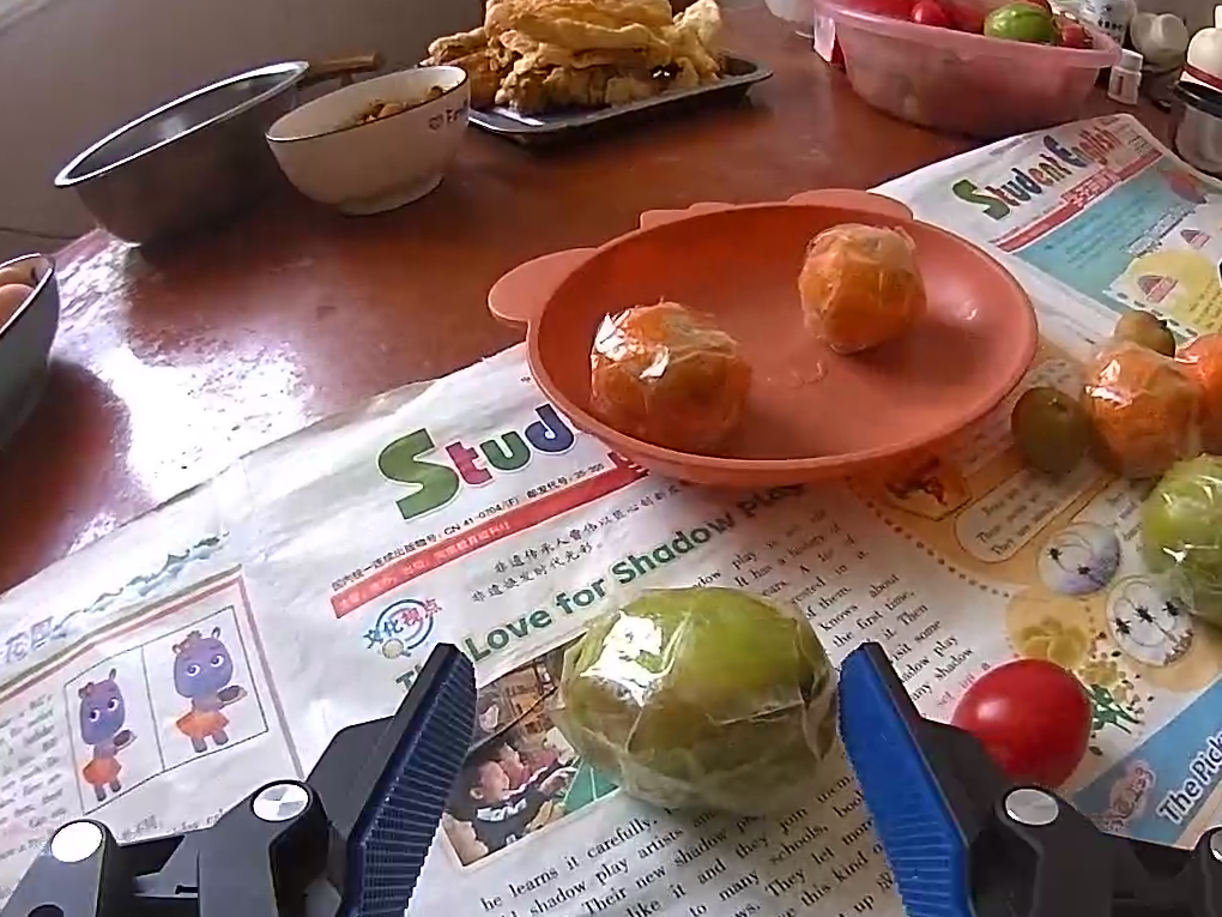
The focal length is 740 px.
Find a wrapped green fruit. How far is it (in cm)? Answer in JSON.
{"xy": [700, 701], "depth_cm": 11.4}
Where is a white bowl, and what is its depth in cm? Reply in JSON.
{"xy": [368, 131], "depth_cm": 30.4}
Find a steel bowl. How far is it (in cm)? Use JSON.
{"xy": [177, 143], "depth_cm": 31.6}
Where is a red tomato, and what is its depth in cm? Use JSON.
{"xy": [1020, 719], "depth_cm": 12.0}
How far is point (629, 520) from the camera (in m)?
0.189
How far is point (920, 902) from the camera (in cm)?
7.5
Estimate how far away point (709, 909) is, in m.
0.121
